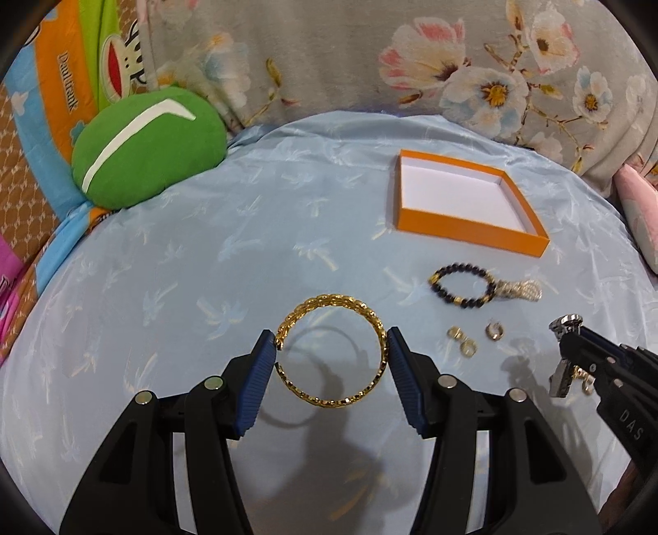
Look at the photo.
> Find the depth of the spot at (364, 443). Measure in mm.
I'd estimate 129 mm.
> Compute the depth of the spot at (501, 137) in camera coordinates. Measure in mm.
That's 449 mm.
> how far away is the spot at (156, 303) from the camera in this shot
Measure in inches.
Its depth is about 8.2 in.
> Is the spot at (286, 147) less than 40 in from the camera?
Yes.
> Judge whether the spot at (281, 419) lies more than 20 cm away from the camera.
No.
